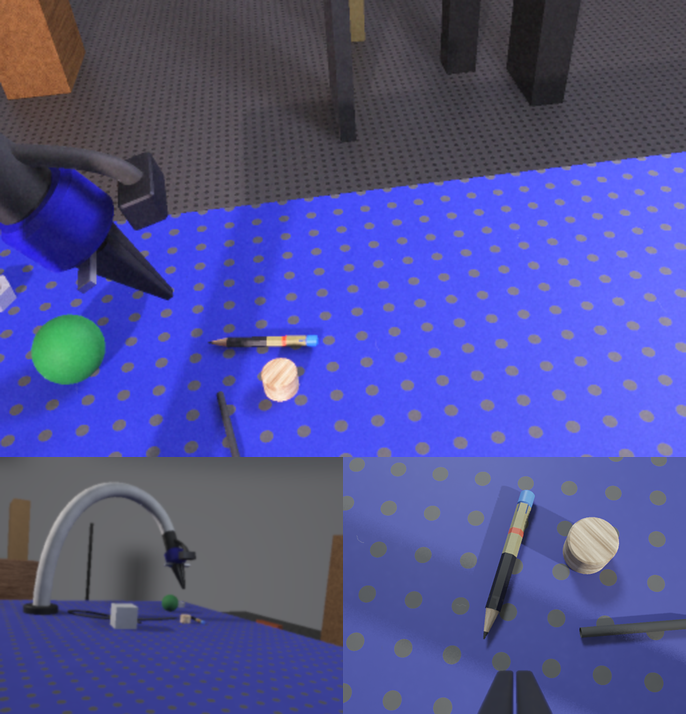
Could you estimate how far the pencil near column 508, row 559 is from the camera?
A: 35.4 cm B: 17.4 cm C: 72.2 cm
B: 17.4 cm
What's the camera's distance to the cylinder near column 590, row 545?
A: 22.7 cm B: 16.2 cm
B: 16.2 cm
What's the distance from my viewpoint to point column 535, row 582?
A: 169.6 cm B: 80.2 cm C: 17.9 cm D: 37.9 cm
C: 17.9 cm
